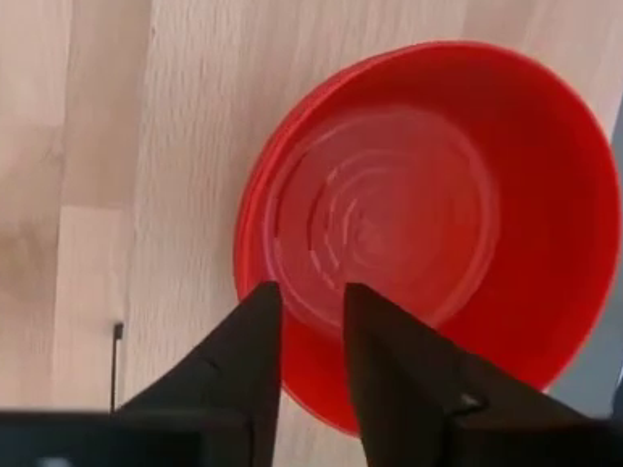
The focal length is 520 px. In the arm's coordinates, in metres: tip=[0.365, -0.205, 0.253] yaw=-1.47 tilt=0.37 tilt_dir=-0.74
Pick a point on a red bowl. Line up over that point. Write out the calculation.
Red bowl: pixel (433, 188)
Spot straight below the gripper: (218, 252)
Gap right in the picture ≈ 0.075 m
Gap up in the picture ≈ 0.025 m
Picture right, in the arm's axes = (cos(yaw), sin(yaw)) = (cos(-1.47), sin(-1.47)) = (0.101, -0.995)
Picture up, in the arm's axes = (-sin(yaw), cos(yaw)) = (0.995, 0.101)
Move = gap right × picture right + gap up × picture up = 0.075 × (0.101, -0.995) + 0.025 × (0.995, 0.101) = (0.032, -0.072) m
New position = tip + move = (0.365, -0.205) + (0.032, -0.072) = (0.397, -0.277) m
Length of the move = √(0.032² + (-0.072)²) = 0.079 m
Lined up to begin with (within 0.02 m)? 0.079 ≥ 0.02, so no
